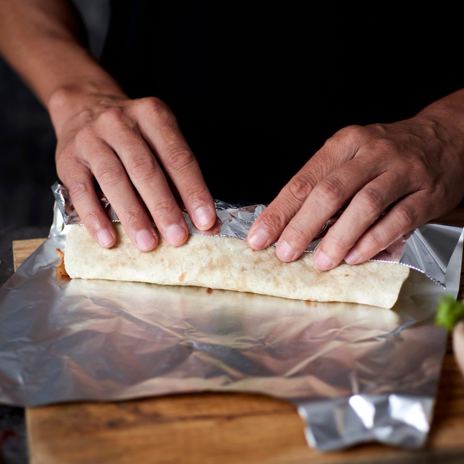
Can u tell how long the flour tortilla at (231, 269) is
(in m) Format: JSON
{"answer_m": 0.210}
